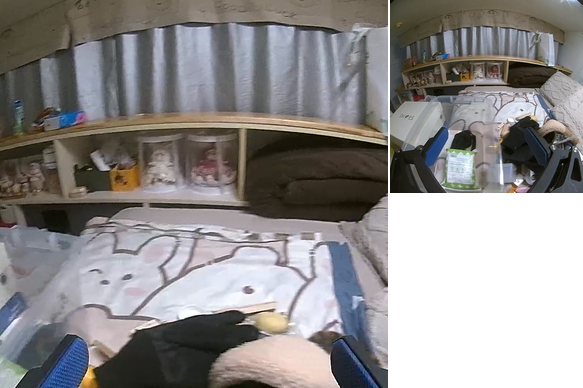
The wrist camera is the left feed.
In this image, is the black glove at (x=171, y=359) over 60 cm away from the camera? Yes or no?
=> no
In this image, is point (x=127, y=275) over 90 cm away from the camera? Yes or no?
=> no
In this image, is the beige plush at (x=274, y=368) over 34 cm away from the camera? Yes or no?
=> no
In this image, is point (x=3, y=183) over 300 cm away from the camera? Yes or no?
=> no
